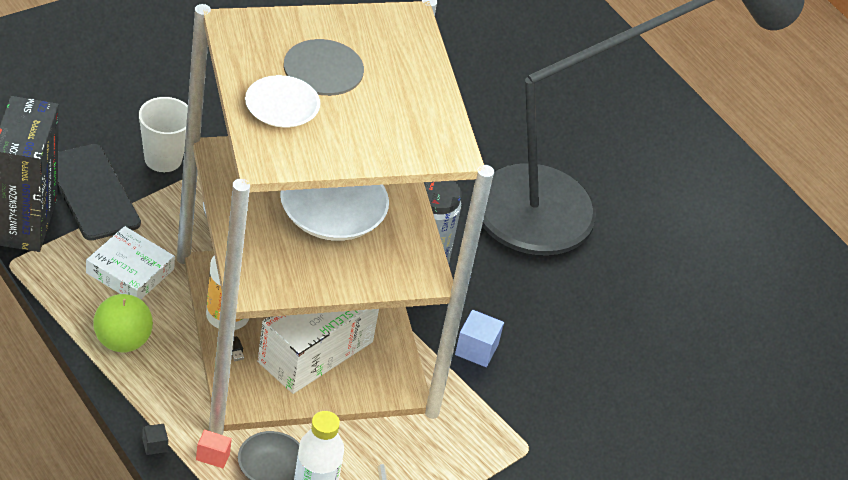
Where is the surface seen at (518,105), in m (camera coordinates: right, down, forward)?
(0.132, -0.188, 2.878)

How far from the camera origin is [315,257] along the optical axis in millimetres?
2333

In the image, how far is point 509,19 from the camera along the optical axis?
3.00 metres

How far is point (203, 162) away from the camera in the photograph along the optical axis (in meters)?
2.41

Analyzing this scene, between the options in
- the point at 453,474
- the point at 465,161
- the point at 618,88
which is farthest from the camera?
the point at 618,88

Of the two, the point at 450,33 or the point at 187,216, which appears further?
the point at 450,33

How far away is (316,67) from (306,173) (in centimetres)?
16.2

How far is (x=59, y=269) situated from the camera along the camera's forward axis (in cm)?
254.9

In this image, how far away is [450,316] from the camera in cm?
233.6

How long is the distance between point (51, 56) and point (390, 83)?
0.74 metres

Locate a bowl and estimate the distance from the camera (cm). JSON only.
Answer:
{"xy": [337, 210], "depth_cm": 238.3}

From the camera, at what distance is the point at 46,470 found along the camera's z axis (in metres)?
3.17

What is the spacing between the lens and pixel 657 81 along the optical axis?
2.96 metres

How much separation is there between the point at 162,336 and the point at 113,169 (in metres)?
0.28

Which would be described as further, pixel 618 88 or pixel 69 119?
pixel 618 88

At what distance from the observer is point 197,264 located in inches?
101.19

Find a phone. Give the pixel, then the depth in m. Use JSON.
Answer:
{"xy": [94, 193], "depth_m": 2.635}

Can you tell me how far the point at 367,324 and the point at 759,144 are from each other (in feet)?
5.32

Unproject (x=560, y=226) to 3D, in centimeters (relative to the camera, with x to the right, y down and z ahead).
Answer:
(17.9, -1.8, 269.9)
